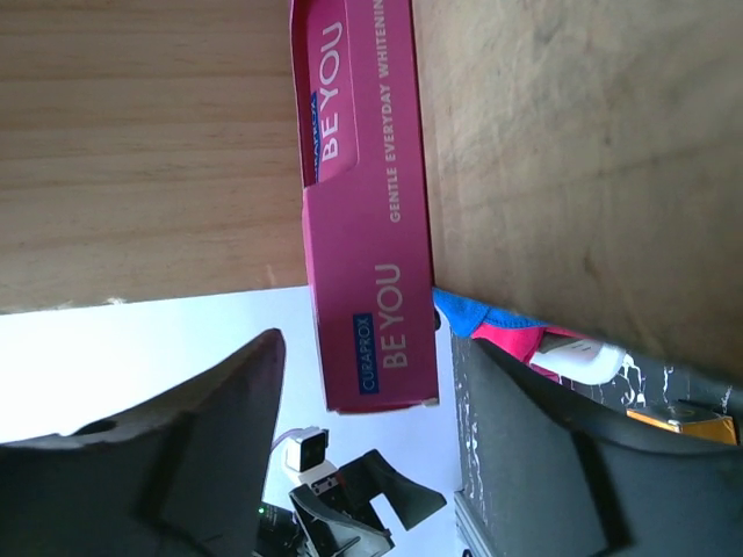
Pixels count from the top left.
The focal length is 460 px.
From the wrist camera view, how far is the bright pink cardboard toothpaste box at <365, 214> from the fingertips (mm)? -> 47
